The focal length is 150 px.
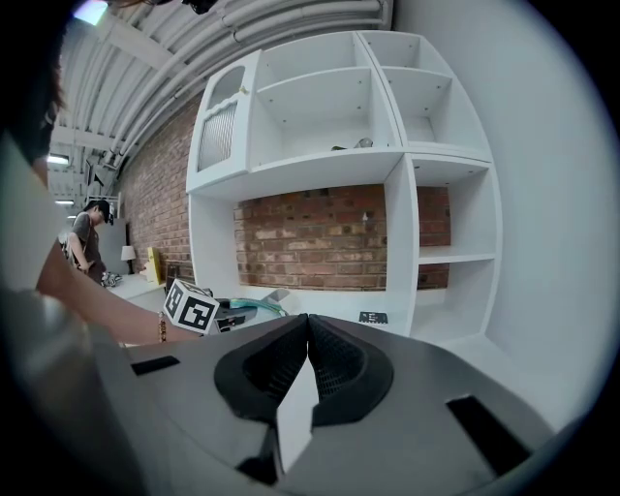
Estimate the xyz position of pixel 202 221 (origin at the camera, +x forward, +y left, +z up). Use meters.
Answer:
(0.509, 0.431, 0.090)

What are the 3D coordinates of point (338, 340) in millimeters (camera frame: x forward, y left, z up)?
(71, -16, -53)

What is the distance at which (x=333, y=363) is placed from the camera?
0.233ft

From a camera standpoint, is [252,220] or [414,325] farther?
[252,220]

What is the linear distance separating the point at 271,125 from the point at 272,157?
148 millimetres

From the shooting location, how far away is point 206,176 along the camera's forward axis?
39.8 cm

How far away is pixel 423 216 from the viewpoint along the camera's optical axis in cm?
55.5

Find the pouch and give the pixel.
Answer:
(248, 304)

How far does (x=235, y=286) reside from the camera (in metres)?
0.68

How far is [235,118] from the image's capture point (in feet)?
1.17

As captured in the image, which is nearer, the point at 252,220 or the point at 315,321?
the point at 315,321

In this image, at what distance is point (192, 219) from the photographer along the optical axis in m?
0.46

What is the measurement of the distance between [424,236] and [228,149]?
2.766 feet

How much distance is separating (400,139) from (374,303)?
1.802 feet

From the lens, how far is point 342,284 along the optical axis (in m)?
0.65

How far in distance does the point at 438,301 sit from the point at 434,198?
0.45 m

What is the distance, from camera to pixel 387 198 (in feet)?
1.55

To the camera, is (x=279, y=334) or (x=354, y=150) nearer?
(x=279, y=334)
